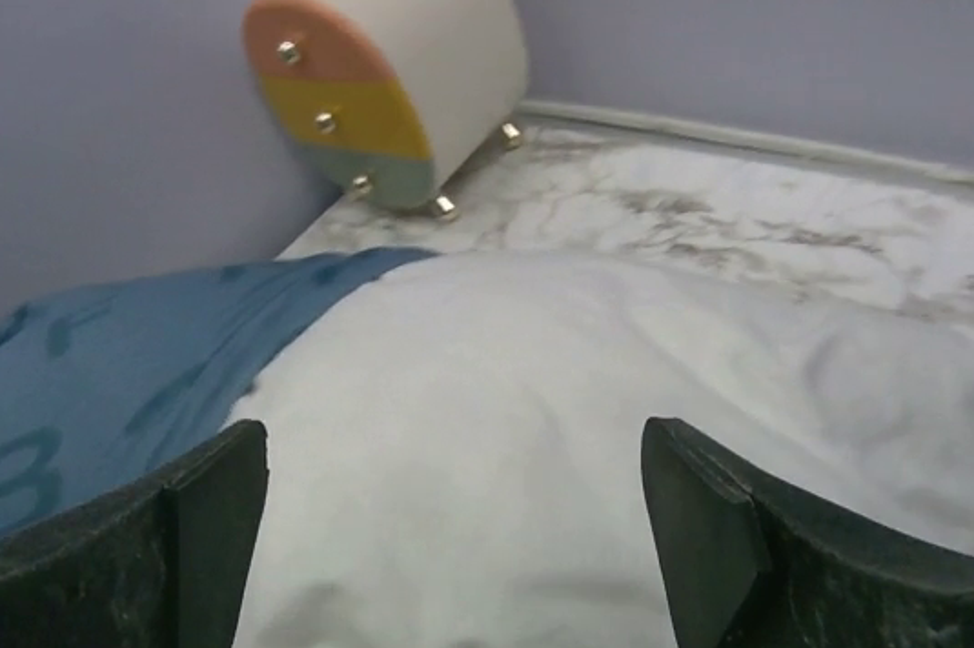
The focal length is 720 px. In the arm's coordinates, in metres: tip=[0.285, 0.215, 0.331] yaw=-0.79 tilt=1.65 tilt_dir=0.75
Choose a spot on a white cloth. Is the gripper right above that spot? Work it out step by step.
White cloth: pixel (454, 592)
Spot straight below the gripper: (555, 590)
Error right in the image ≈ -0.027 m
Error up in the image ≈ 0.000 m
Image right, in the arm's axes = (cos(yaw), sin(yaw)) = (cos(-0.79), sin(-0.79)) = (0.704, -0.710)
Image up, in the arm's axes = (-sin(yaw), cos(yaw)) = (0.710, 0.704)
Move = error right * image right + error up * image up = -0.027 * (0.704, -0.710) + 0.000 * (0.710, 0.704) = (-0.019, 0.019) m
Goal = tip + move = (0.285, 0.215) + (-0.019, 0.019) = (0.266, 0.234) m
Length of the move = sqrt((-0.019)^2 + 0.019^2) = 0.027 m
Lined up (within 0.02 m)? 0.027 >= 0.02, so no
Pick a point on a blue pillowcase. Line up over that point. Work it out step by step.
Blue pillowcase: pixel (86, 392)
Spot straight below the gripper: (555, 590)
Error right in the image ≈ -0.217 m
Error up in the image ≈ 0.133 m
Image right, in the arm's axes = (cos(yaw), sin(yaw)) = (cos(-0.79), sin(-0.79)) = (0.704, -0.710)
Image up, in the arm's axes = (-sin(yaw), cos(yaw)) = (0.710, 0.704)
Move = error right * image right + error up * image up = -0.217 * (0.704, -0.710) + 0.133 * (0.710, 0.704) = (-0.058, 0.248) m
Goal = tip + move = (0.285, 0.215) + (-0.058, 0.248) = (0.227, 0.463) m
Length of the move = sqrt((-0.058)^2 + 0.248^2) = 0.255 m
Lined up before moving (within 0.02 m)? 0.255 >= 0.02, so no
